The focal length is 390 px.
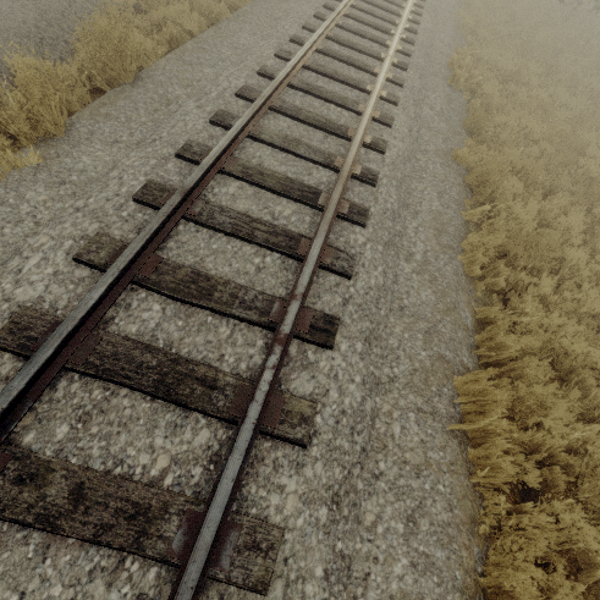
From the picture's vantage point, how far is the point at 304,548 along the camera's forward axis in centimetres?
264

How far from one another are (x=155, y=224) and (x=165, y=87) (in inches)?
139

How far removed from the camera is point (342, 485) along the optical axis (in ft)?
9.83

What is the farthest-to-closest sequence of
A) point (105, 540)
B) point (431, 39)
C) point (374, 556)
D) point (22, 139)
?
point (431, 39) > point (22, 139) > point (374, 556) > point (105, 540)

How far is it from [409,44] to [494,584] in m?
11.5

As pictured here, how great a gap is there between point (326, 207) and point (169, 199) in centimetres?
186

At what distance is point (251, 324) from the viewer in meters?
3.72

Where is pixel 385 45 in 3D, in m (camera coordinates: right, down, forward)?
(2.09, -6.06, 9.58)

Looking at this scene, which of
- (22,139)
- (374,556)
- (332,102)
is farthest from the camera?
(332,102)

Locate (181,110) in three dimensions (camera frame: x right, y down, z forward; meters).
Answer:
(-1.68, -2.72, 6.01)

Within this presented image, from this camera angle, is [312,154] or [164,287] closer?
[164,287]

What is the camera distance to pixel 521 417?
4330 millimetres

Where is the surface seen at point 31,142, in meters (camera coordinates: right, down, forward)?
(-3.13, -1.83, 5.03)

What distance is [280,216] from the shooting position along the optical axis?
4.81 metres

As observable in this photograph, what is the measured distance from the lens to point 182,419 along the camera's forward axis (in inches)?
120

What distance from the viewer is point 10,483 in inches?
100

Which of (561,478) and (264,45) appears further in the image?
(264,45)

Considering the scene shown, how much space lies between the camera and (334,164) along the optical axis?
5.69m

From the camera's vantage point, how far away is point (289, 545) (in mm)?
2628

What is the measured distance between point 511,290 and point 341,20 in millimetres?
8192

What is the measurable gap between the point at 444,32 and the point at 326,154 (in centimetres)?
993

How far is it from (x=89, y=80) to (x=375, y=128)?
15.4ft
